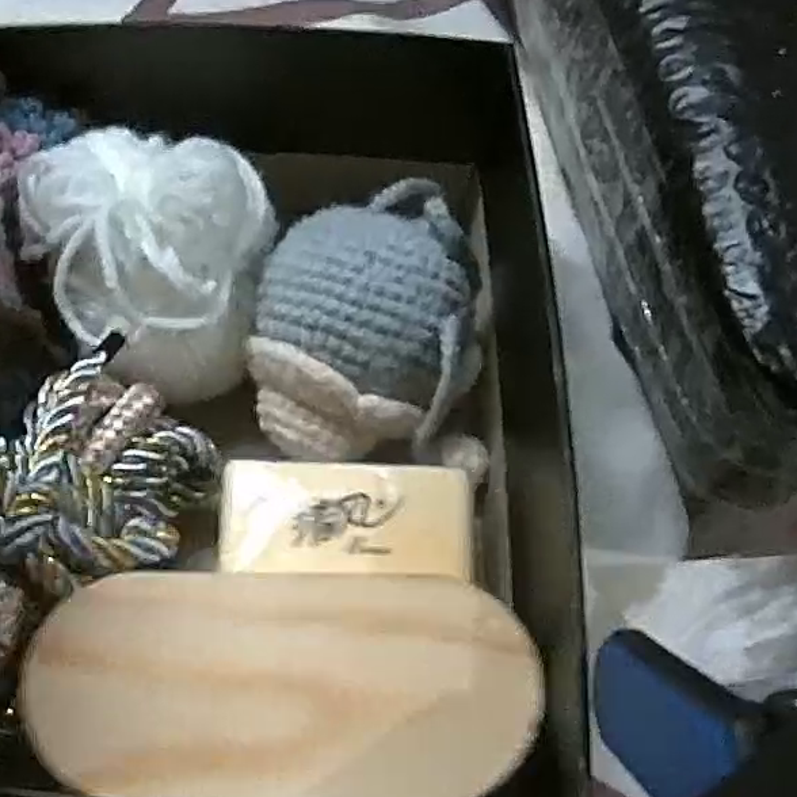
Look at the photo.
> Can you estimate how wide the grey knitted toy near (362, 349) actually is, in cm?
It's about 5.3 centimetres across.
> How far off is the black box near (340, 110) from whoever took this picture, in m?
Estimated at 0.225 metres.
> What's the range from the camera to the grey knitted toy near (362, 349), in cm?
Roughly 19.6 centimetres.
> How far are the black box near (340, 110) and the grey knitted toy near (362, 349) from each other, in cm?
Straight line: 7.2 centimetres.
